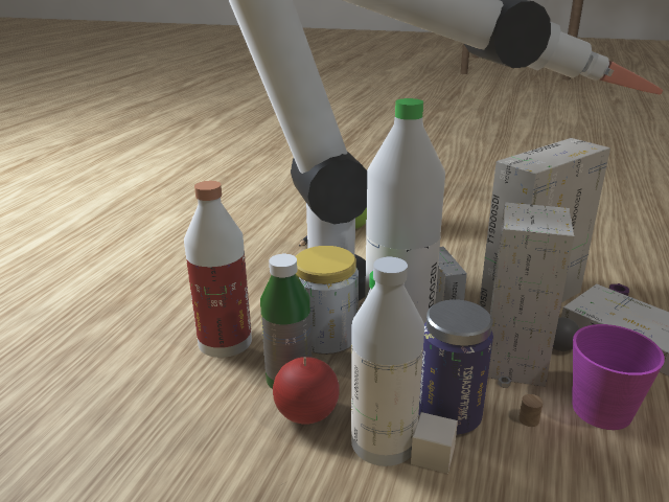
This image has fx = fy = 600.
Operator: I want to know how far the cube @ (434, 442) is from the camera. No need to be exact. Spell it out.
Robot: five hundred seventy-six millimetres
Operator: hey which is further back, the cup @ (606, 387) or point (379, 119)
Robot: point (379, 119)
Operator: what depth is the bottle @ (386, 368) at
No need to be exact. Spell it out.
Robot: five hundred forty-two millimetres
Operator: Check: point (15, 88) nearer than 1000 millimetres to camera? Answer yes or no.
Robot: no
Operator: ok so point (445, 388) and point (487, 245), which one is further away from the camera in this shot
Robot: point (487, 245)
